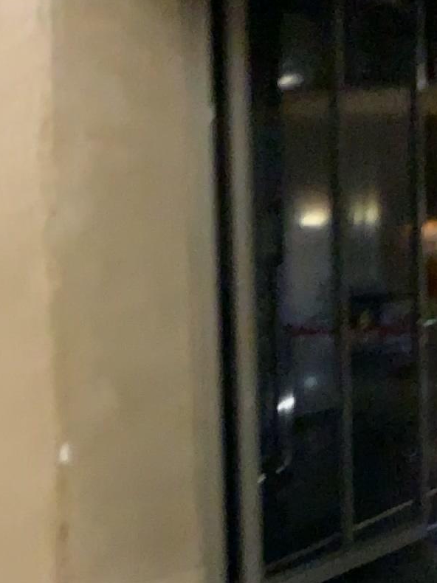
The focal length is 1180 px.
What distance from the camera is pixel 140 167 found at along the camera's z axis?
4292 millimetres

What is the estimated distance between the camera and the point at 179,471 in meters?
4.46

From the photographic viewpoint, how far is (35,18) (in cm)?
404

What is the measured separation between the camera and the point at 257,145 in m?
4.56

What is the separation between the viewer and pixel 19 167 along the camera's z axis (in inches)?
162

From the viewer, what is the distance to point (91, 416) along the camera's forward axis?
4.18 metres

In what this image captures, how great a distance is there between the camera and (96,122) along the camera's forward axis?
13.6 ft

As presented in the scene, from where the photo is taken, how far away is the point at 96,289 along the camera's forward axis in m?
4.17
